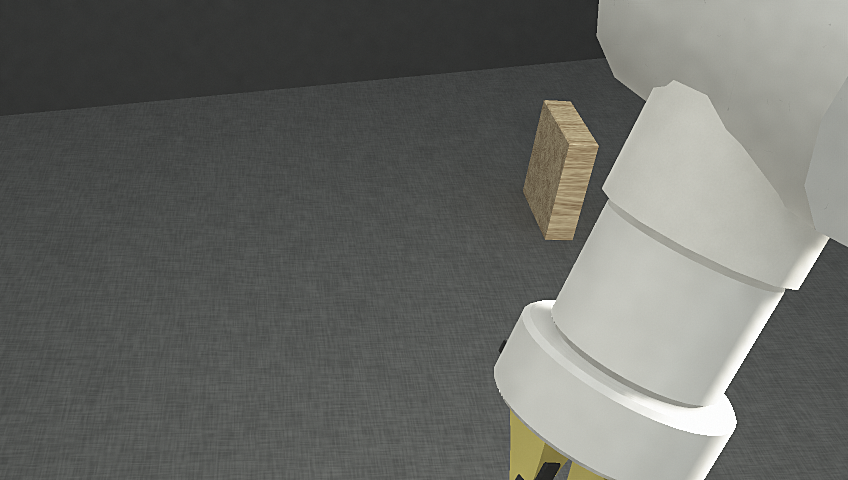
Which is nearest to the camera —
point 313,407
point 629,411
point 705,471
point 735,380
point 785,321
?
point 629,411

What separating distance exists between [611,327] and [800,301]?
2.696 m

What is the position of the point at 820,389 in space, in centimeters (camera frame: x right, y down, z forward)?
(106.9, 40.3, 239.9)

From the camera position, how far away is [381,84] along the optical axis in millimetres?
3609

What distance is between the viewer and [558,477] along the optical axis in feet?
6.621

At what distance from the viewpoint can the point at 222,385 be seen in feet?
6.929

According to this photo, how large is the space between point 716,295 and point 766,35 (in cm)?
7.7

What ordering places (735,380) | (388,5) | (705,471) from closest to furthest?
(705,471)
(735,380)
(388,5)

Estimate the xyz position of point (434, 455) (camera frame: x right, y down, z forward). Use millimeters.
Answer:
(24, 490, 2022)

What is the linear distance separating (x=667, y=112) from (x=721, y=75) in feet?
0.077

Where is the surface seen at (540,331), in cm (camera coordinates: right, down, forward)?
(3.8, 3.0, 29.1)

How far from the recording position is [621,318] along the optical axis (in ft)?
0.897

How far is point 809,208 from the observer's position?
9.35 inches

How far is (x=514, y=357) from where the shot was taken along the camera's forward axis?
295 mm

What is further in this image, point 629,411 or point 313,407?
point 313,407

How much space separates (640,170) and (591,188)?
2.918 m

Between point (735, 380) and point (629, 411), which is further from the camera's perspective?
point (735, 380)

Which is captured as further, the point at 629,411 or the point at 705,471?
the point at 705,471

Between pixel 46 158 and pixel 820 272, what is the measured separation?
250.9 centimetres

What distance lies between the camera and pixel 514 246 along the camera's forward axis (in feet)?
9.084

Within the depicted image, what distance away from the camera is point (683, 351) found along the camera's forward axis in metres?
0.269

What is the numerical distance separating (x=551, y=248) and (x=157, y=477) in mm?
1410

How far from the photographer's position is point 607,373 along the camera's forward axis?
0.914ft
